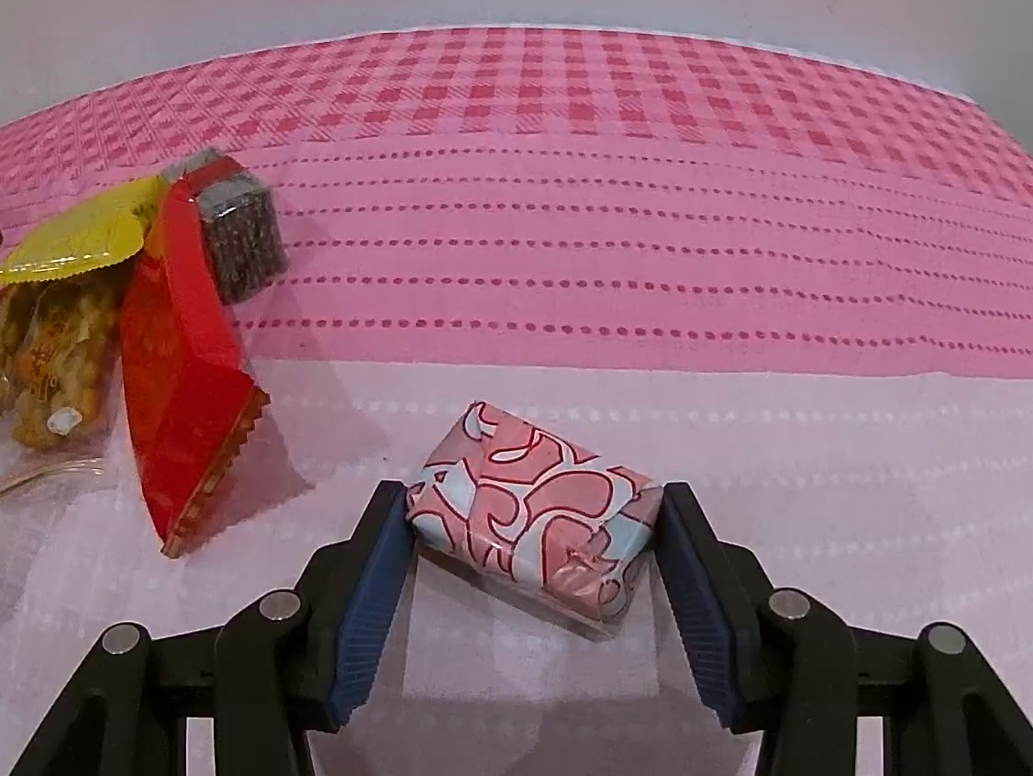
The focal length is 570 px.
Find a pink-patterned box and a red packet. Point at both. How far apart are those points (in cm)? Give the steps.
Pink-patterned box: at (513, 500), depth ≈ 10.6 cm
Red packet: at (192, 400), depth ≈ 10.7 cm
Difference across the image ≈ 7.2 cm
Depth difference = 10.7 - 10.6 = 0.1 cm
Straight-line distance = √(difference across the image² + depth difference²) = √(7.2² + 0.1²) = 7.2 cm
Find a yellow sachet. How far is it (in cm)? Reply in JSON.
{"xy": [100, 230], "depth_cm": 15.1}
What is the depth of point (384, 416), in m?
0.149
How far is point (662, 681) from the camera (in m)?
0.104
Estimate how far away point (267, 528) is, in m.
0.126
